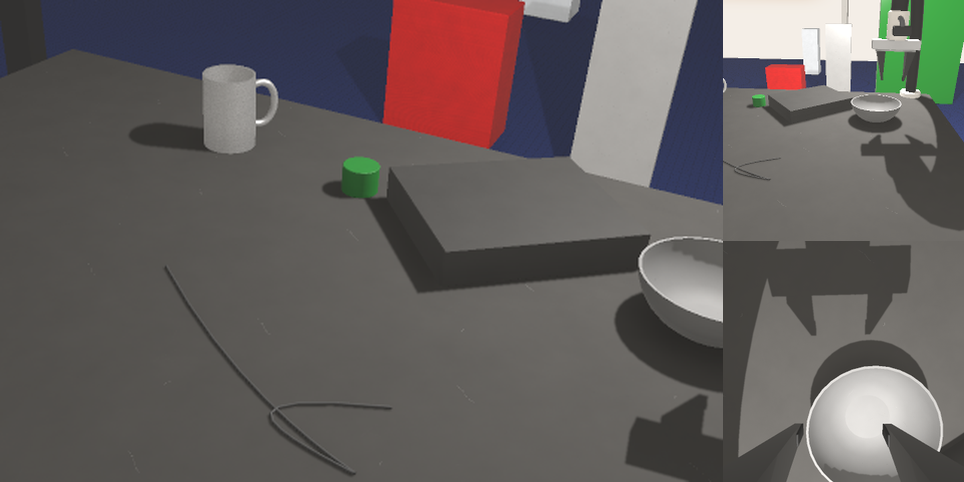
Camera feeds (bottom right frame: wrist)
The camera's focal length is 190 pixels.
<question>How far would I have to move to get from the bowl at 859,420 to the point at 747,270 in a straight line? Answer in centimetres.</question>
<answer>28.4 centimetres</answer>
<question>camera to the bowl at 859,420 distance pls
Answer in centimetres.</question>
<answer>29.3 centimetres</answer>
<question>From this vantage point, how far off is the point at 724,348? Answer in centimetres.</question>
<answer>28.2 centimetres</answer>
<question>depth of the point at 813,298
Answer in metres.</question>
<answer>0.279 metres</answer>
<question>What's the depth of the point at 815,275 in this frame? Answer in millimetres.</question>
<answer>276 millimetres</answer>
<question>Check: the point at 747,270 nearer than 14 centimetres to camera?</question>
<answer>no</answer>
